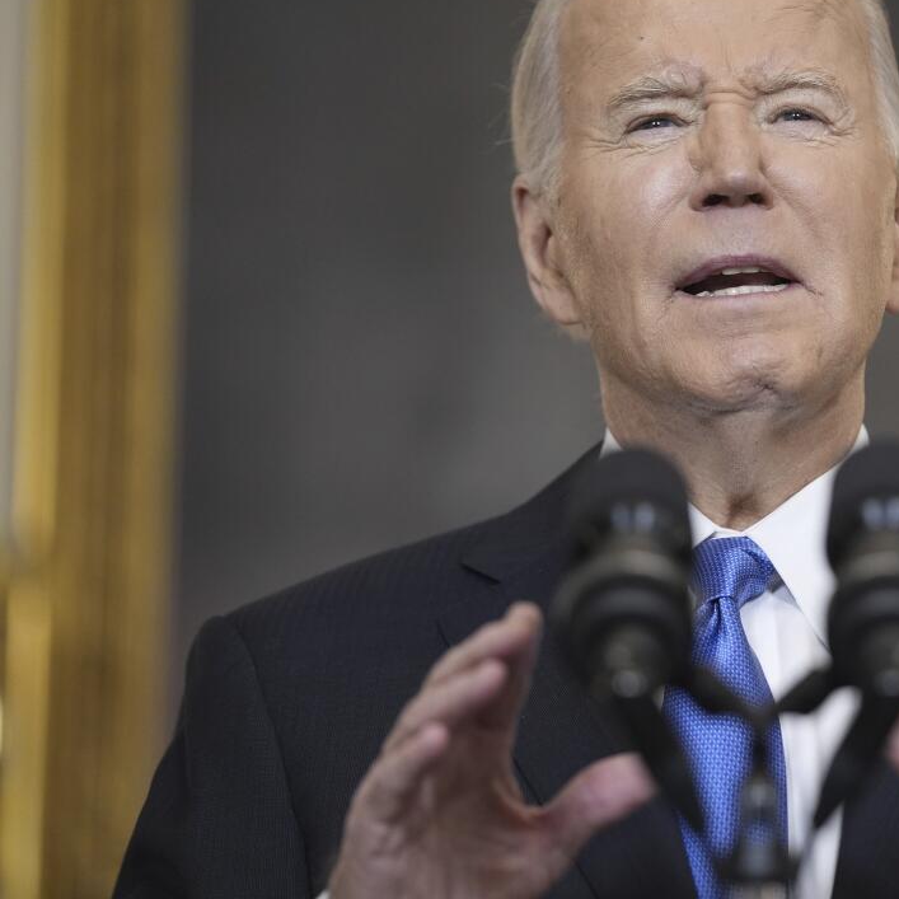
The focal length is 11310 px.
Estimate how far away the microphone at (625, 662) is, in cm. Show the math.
Edge pixels: (663, 456), (675, 812)
Real span across the line of sight ≈ 14.6 cm
Span in pixels = sqrt((675 - 663)^2 + (812 - 456)^2) = 356 px
Depth = focal length * real span / span in pixels = 11310 * 14.6 / 356 = 463.8 cm
